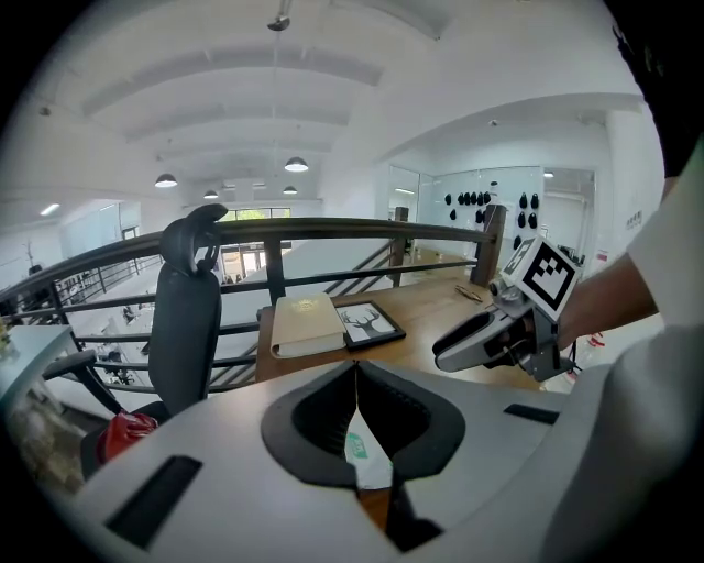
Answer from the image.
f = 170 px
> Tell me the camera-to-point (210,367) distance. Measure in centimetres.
20.9
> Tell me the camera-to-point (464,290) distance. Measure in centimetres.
66.8
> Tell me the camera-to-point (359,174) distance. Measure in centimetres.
326.5
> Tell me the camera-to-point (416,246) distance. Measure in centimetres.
408.3
